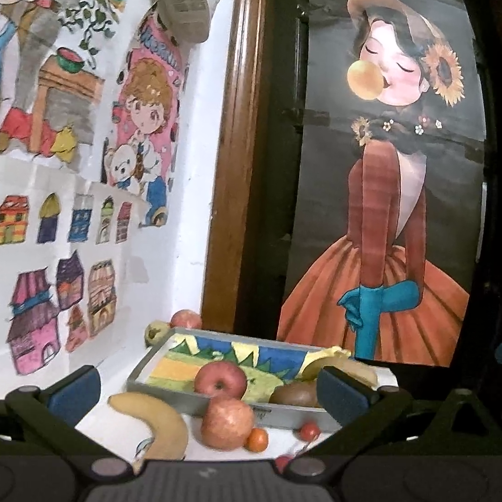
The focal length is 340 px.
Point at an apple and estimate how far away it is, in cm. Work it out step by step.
Location: (220, 379)
Edges: (195, 377), (247, 380)
Apparent span = √((247 − 195)² + (380 − 377)²) = 52 px
Actual span ≈ 6.9 cm
Depth = focal length × actual span ÷ apparent span = 340 × 6.9 ÷ 52 = 45.1 cm
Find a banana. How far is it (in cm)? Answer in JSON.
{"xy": [156, 421], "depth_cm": 37.4}
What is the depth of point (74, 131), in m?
0.34
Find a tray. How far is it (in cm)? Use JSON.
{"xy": [159, 356], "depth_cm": 58.4}
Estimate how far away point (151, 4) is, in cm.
39.7
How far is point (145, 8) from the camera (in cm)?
38.8
